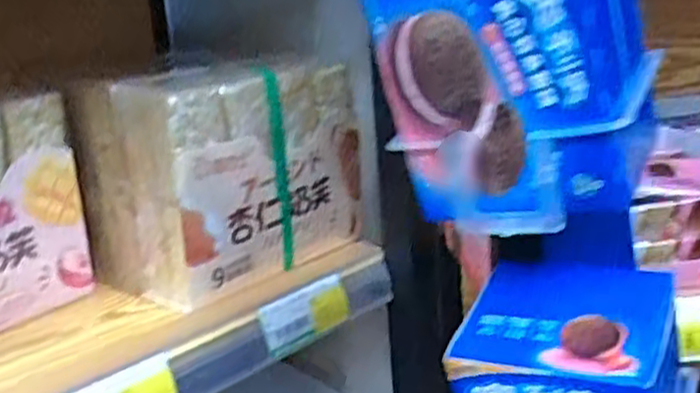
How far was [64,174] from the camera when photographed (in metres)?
0.529

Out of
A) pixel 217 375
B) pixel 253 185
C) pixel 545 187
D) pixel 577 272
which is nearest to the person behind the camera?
pixel 545 187

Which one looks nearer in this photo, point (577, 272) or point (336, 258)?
point (577, 272)

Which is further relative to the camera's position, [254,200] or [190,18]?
[190,18]

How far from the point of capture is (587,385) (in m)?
0.321

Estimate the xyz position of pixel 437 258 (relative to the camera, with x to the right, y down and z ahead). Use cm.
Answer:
(6.5, 4.7, 56.3)

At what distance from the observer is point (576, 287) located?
368 mm

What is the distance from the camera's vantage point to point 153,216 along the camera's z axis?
51.3 centimetres

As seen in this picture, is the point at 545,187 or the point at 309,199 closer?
the point at 545,187

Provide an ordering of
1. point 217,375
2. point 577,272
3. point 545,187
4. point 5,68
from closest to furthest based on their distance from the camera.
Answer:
point 545,187 → point 577,272 → point 217,375 → point 5,68

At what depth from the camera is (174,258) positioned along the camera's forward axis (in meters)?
0.508

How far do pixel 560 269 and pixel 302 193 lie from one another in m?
0.241

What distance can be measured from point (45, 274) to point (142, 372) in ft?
0.419

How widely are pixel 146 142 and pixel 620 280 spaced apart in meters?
0.309

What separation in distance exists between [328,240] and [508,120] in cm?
30.5

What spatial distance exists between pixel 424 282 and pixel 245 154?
0.175 metres

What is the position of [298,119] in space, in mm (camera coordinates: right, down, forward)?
(-38, -57, 552)

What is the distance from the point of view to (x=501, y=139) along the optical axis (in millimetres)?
305

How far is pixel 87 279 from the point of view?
0.550 metres

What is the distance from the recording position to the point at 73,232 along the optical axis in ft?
1.746

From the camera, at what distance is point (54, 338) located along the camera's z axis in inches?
19.48

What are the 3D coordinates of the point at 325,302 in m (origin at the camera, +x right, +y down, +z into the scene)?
(-0.018, 0.077, 0.547)

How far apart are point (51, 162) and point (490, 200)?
0.334 meters
